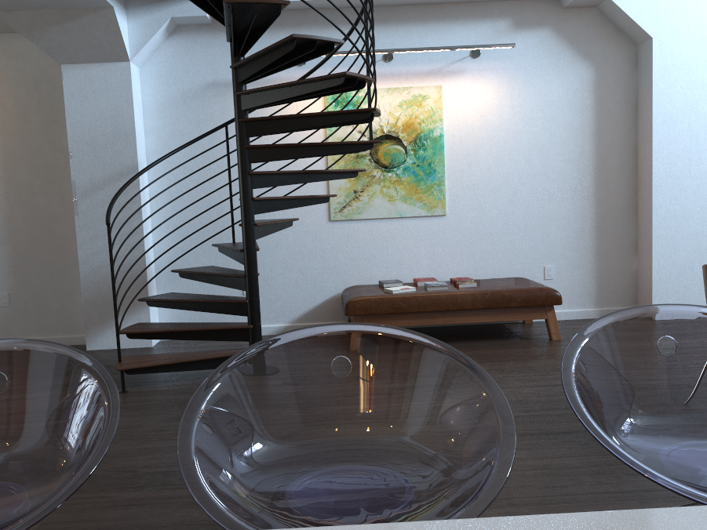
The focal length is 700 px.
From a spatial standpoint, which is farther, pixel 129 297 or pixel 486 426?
pixel 129 297

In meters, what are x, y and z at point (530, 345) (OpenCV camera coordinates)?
(1.44, 0.66, 5.69)

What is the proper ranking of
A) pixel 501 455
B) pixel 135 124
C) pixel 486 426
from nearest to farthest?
pixel 501 455
pixel 486 426
pixel 135 124

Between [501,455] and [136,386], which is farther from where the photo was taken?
[136,386]

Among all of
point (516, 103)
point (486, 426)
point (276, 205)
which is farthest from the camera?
point (516, 103)

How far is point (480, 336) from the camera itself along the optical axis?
20.1ft

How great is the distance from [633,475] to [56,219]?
542 cm

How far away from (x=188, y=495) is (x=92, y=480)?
546 mm

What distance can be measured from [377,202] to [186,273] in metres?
1.96

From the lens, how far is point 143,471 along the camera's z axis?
3.30 m

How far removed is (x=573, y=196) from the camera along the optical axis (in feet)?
21.8

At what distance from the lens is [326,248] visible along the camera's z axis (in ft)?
21.6

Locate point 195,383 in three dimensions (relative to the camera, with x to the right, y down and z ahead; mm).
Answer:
(-1123, 846, 4916)

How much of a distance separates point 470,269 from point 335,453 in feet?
18.2

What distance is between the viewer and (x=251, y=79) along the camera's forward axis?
485cm

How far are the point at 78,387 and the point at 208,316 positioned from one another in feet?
17.8

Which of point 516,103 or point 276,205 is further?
point 516,103

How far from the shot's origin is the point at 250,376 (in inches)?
48.9

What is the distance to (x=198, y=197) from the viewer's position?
649 centimetres

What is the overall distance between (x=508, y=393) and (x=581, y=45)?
3.74 meters

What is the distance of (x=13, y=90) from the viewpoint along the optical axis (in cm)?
633

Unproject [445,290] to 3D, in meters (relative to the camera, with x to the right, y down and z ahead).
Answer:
(0.77, 0.22, 5.89)

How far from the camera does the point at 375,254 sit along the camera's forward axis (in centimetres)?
661
